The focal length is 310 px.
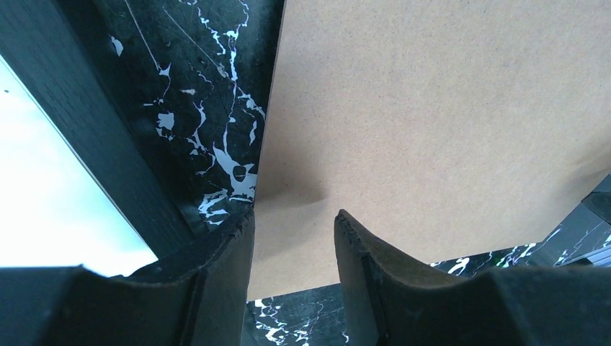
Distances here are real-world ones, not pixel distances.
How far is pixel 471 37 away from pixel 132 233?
0.549 ft

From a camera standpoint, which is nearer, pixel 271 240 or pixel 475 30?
pixel 475 30

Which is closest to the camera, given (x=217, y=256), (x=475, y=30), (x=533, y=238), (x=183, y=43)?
(x=217, y=256)

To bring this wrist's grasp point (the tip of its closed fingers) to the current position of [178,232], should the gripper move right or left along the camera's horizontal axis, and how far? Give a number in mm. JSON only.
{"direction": "left", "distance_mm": 50}

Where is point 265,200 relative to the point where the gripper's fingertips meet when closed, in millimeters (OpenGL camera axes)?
(-15, 5, -7)

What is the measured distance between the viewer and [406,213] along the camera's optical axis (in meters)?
0.203

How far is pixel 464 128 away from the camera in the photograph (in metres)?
0.168

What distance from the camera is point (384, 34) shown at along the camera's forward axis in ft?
0.394

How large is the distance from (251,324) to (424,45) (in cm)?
22.5

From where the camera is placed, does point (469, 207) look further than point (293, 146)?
Yes

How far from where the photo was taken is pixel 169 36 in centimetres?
10.6

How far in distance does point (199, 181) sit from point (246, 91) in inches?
1.92

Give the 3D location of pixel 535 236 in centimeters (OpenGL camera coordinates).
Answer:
(22.4, -5.8, -29.3)

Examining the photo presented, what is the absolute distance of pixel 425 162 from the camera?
175mm

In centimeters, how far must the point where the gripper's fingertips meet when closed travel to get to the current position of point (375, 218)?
6.8

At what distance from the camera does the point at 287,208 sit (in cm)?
16.5

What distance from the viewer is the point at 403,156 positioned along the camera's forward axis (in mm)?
167

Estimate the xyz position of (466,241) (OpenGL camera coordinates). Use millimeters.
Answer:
(138, -54, -256)

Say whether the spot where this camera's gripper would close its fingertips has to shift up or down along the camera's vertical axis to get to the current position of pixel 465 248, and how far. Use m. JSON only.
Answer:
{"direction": "down", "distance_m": 0.044}

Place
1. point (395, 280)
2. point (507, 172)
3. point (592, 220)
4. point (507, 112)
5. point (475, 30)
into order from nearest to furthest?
1. point (395, 280)
2. point (475, 30)
3. point (507, 112)
4. point (507, 172)
5. point (592, 220)

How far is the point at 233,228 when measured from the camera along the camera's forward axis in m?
0.112

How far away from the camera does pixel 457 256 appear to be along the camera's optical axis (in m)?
0.270

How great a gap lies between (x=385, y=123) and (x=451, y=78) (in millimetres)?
36

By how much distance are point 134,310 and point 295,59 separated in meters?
0.099

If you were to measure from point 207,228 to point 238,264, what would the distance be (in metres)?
0.071

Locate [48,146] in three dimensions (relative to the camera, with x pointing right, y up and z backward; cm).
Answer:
(-8.1, 0.9, -9.9)

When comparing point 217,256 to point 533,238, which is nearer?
point 217,256
